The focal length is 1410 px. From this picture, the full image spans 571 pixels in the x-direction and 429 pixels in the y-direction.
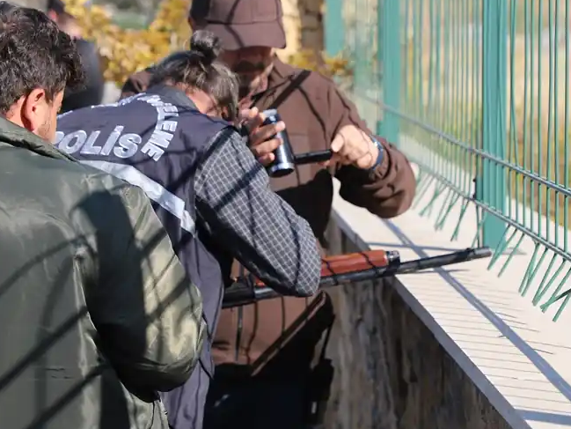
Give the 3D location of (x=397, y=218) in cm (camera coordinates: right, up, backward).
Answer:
(39, -2, -489)

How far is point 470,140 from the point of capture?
4.13 meters

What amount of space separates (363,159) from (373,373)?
41.9 inches

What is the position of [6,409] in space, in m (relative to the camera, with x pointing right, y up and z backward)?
(-0.45, -0.31, -2.27)

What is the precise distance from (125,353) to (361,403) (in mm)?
2641

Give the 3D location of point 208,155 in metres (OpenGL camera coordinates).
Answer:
(-0.16, 0.12, -2.88)

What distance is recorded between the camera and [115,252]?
228 centimetres

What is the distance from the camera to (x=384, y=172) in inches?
148

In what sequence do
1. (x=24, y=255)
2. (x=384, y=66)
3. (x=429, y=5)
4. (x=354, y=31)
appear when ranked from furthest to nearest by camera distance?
(x=354, y=31) → (x=384, y=66) → (x=429, y=5) → (x=24, y=255)

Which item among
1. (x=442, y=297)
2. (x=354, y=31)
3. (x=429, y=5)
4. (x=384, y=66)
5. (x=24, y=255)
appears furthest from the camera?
(x=354, y=31)

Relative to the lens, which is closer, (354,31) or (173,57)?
(173,57)

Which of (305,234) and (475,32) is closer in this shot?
(305,234)

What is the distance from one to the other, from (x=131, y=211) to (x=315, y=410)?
1.67 m

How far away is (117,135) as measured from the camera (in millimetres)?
2979

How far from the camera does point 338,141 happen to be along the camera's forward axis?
12.0ft

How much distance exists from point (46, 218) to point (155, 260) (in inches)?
7.8

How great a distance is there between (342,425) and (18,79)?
11.0 ft

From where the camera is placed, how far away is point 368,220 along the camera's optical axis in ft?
16.4

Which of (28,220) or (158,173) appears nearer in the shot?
(28,220)

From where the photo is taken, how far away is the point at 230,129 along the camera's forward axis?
2.93 meters

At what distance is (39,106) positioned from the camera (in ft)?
8.04

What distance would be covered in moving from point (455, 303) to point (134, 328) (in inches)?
48.9

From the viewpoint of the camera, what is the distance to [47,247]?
2.23 metres
